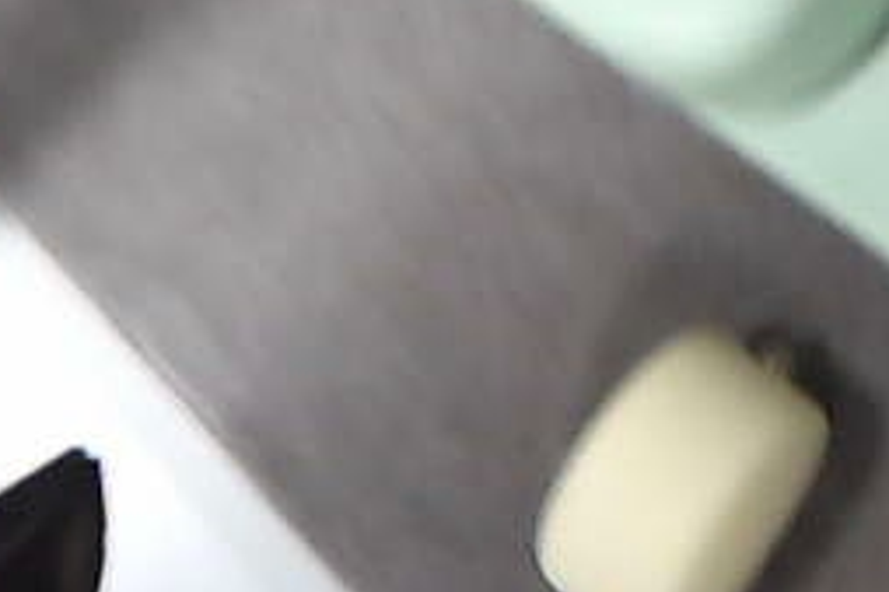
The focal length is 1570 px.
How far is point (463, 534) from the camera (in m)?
0.368
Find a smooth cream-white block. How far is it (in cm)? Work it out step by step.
Location: (694, 464)
Edges: (586, 431), (769, 554)
Apparent span = sqrt((769 - 586)**2 + (554 - 431)**2) = 220 px
True span ~ 4.3 cm
Depth = focal length * true span / apparent span = 1570 * 4.3 / 220 = 30.7 cm
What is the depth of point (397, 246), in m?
0.397
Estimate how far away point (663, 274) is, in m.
0.359
